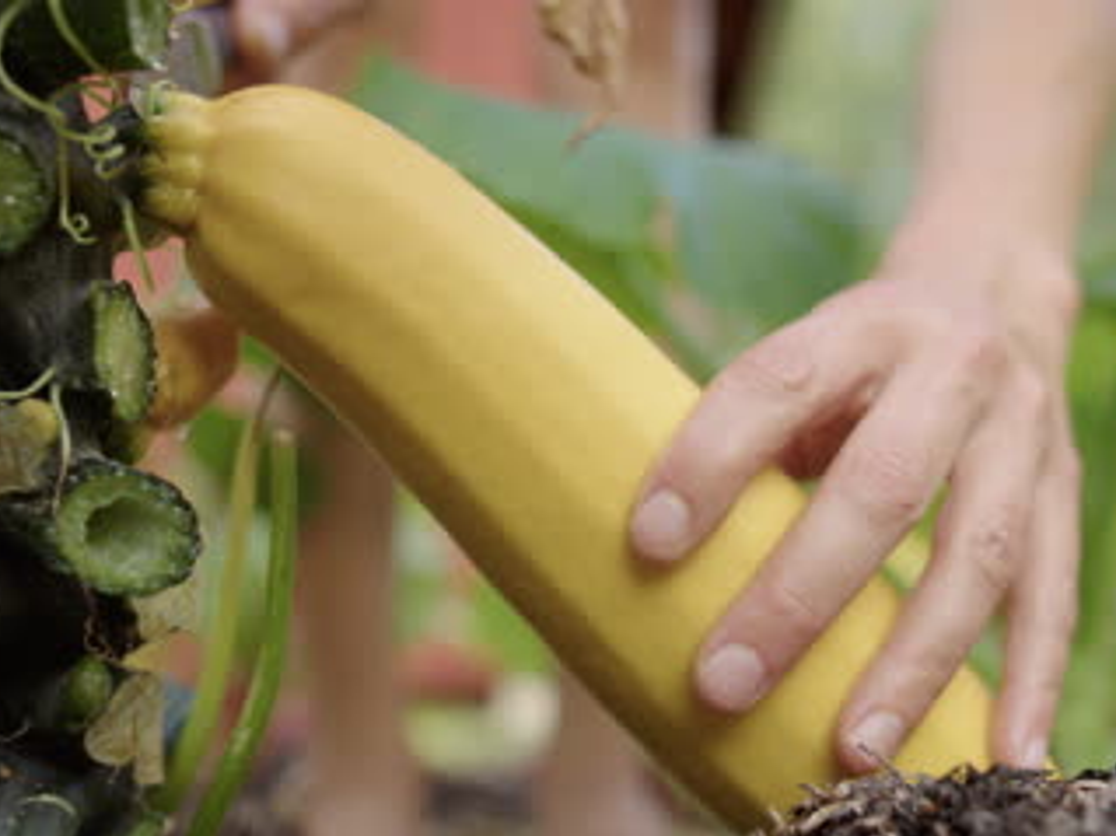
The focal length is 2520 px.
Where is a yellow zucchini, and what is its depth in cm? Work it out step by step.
Position in the image: (512, 424)
Opposite edges: (183, 96), (904, 767)
Size in pixels = sqrt((904 - 183)^2 + (767 - 96)^2) = 985 px
Actual size ≈ 31.0 cm
Distance = focal length * actual size / size in pixels = 2520 * 31.0 / 985 = 79.3 cm
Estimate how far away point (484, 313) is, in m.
0.787
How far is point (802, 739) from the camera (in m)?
0.815
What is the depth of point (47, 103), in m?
0.720
